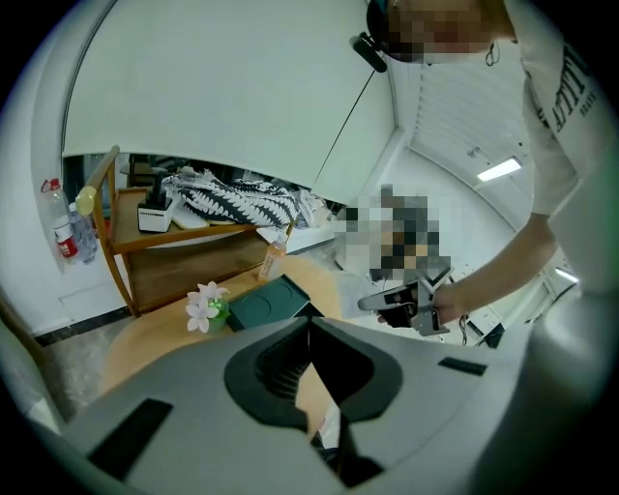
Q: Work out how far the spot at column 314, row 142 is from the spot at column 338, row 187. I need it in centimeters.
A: 95.4 centimeters
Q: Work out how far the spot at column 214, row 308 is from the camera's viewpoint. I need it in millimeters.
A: 253 millimeters
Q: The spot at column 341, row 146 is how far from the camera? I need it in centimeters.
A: 139.4 centimeters
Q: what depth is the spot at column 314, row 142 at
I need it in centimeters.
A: 107.7 centimeters
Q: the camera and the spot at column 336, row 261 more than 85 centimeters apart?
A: Yes
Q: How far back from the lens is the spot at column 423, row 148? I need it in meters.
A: 2.615 meters
